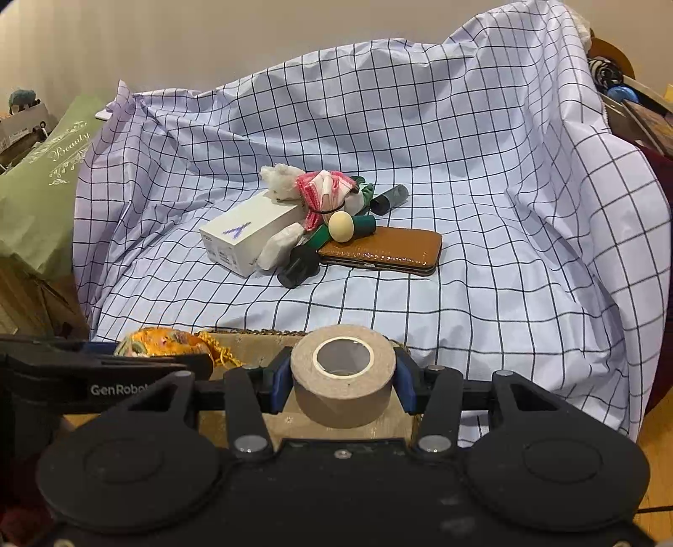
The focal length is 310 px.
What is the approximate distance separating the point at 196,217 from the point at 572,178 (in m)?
0.612

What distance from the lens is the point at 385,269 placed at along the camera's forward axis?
1.208ft

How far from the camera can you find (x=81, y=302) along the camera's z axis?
16.92 inches

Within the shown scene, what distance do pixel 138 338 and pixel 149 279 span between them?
307 mm

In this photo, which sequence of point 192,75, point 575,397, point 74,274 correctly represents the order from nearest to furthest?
point 575,397
point 74,274
point 192,75

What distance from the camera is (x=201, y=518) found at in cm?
3.4

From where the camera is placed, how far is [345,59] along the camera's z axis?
0.491m

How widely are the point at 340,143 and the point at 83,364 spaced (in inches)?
22.75

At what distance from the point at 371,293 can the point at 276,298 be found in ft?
0.351

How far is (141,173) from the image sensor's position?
19.42 inches

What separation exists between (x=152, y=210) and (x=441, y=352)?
554mm

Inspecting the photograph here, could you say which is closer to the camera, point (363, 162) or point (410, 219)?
point (410, 219)

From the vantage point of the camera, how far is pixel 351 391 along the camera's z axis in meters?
0.105

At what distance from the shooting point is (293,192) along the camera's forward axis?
1.389 ft

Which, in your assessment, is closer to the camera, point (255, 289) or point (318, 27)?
point (255, 289)

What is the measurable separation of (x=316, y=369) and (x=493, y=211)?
1.409ft

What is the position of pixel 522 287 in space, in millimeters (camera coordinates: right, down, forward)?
(202, 12, 319)

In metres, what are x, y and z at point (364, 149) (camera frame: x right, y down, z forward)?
(0.037, -0.243, 0.568)

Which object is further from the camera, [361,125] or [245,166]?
[245,166]

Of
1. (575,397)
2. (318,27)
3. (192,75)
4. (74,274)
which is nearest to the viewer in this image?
(575,397)

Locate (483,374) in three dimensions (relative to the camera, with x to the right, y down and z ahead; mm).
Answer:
(132, 94, 270)

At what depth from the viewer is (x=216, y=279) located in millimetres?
409

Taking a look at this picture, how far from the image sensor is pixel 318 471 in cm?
4.9
